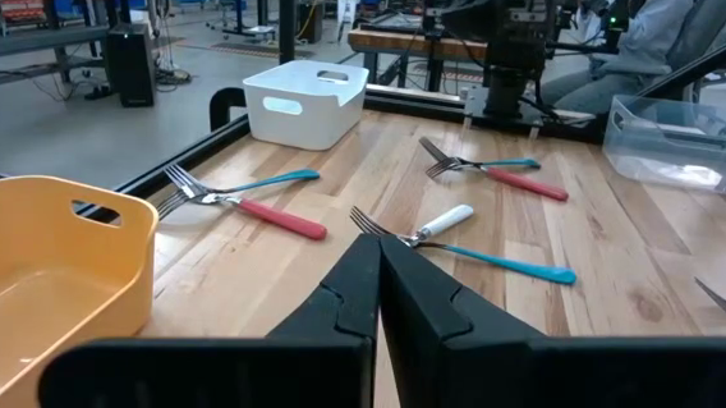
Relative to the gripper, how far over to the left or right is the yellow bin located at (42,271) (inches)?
9.2 inches left
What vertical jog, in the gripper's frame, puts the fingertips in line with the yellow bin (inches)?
4.3 inches down
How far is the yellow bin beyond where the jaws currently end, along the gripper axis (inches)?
About 6.5 inches
